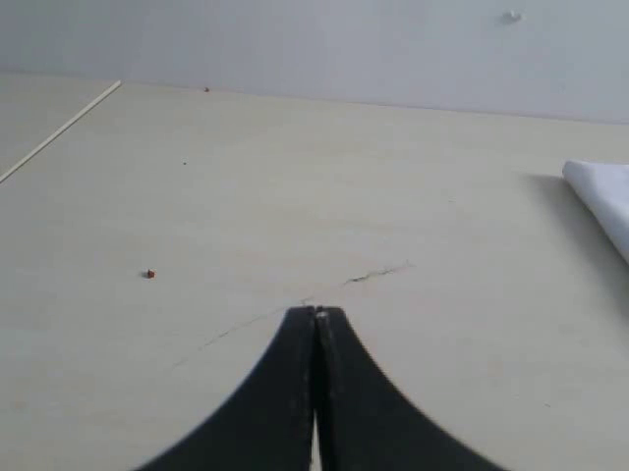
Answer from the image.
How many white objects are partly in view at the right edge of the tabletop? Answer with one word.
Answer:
One
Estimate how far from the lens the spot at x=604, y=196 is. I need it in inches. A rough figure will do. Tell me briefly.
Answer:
Around 18 inches.
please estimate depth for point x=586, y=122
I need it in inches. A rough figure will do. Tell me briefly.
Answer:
About 25 inches from the camera.
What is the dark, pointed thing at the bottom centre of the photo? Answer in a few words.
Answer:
The gripper's fingers
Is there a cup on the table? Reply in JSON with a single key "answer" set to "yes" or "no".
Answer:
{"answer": "no"}
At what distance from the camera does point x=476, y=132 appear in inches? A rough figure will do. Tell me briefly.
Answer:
Somewhere near 24 inches.
